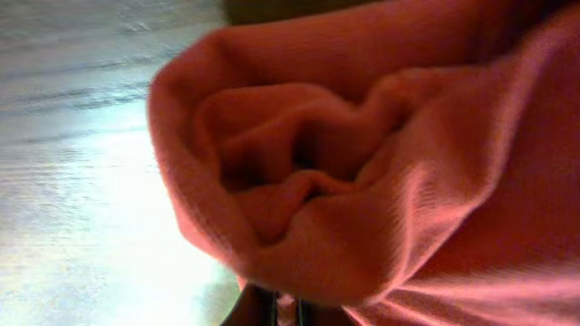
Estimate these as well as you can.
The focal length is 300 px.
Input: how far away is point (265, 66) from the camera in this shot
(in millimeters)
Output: 74 millimeters
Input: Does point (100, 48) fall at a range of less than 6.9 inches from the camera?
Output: yes
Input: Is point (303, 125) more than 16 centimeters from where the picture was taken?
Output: no
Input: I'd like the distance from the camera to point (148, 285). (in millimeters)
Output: 171 millimeters
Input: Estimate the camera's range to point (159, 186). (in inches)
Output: 4.2 inches
